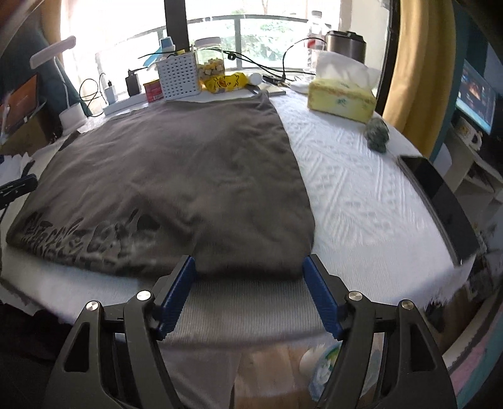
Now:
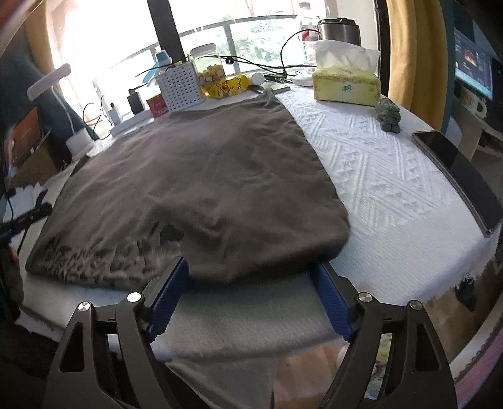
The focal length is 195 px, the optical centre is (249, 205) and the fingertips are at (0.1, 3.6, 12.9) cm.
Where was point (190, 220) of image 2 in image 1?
[167, 212]
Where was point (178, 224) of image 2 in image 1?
[155, 215]
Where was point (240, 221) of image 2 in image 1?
[213, 220]
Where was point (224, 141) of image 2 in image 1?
[211, 138]
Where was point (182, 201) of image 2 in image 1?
[162, 193]
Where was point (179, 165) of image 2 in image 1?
[164, 156]
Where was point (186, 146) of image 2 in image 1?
[174, 138]
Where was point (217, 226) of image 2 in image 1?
[191, 222]
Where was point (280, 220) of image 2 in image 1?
[251, 224]
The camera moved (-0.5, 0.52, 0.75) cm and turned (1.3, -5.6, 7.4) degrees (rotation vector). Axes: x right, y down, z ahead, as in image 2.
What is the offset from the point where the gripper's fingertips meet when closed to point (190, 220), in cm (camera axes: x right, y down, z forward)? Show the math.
Same point in image 1: (167, 212)
Lens distortion: small
With the camera's turn undone = (167, 212) rotated by (-1.3, 5.6, -7.4) degrees = (190, 225)
Shift in y = 225 - 220 = 5 px, too small to triangulate
Depth by eye ≈ 15.2 cm
Right of the camera = (x - centre x) * depth / focal length = (190 - 249) * 15.2 / 195 = -4.6 cm
Down from the camera = (y - centre y) * depth / focal length = (220 - 205) * 15.2 / 195 = 1.2 cm
Offset = (right, down, depth) - fingertips = (-4.6, 1.2, 15.2) - (0.1, 3.6, 12.9) = (-4.7, -2.4, 2.3) cm
Between the fingers? no
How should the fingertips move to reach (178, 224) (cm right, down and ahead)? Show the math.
Same point in image 1: (155, 215)
Lens distortion: small
With the camera's turn undone = (155, 215) rotated by (-1.3, 5.6, -7.4) degrees = (180, 229)
Shift in y = 229 - 224 = 5 px, too small to triangulate
Depth by eye ≈ 15.5 cm
Right of the camera ≈ -5.9 cm
Down from the camera ≈ 1.6 cm
Offset = (right, down, depth) - fingertips = (-5.9, 1.6, 15.5) - (0.1, 3.6, 12.9) = (-6.0, -2.0, 2.6) cm
Between the fingers? no
